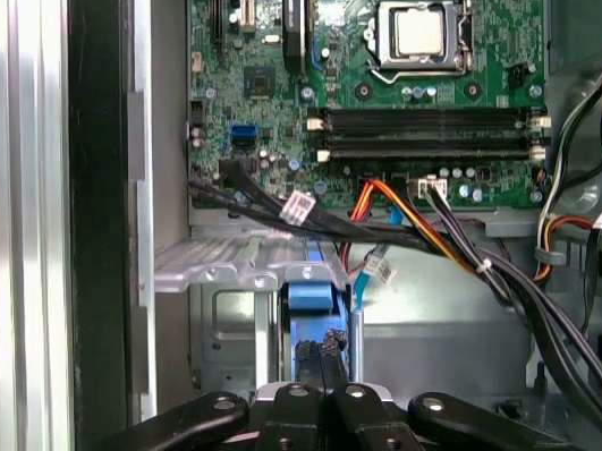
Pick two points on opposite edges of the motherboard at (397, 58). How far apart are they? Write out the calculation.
Physical size: about 24.3 cm
Edge pixels: (191, 58), (543, 58)
Size in pixels = 543 - 191 = 352 px
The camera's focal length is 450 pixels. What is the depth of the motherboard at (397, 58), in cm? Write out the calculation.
Distance from the camera = focal length * physical size / size in pixels = 450 * 24.3 / 352 = 31.1 cm
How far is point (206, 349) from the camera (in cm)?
32.4
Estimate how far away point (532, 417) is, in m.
0.315
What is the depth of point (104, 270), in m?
0.153
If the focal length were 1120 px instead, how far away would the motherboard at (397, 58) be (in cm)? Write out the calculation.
Distance from the camera = focal length * physical size / size in pixels = 1120 * 24.3 / 352 = 77.3 cm
